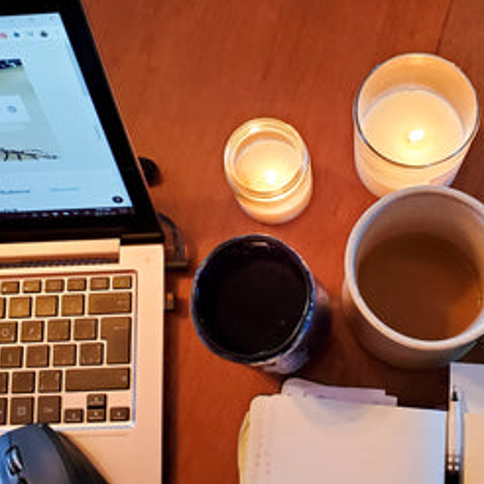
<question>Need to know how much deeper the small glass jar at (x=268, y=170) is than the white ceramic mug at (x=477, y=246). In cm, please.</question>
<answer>10.3 centimetres.</answer>
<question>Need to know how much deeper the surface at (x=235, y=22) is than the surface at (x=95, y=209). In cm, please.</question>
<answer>9.7 centimetres.</answer>
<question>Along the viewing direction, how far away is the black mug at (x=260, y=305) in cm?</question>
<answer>45.4 centimetres.</answer>
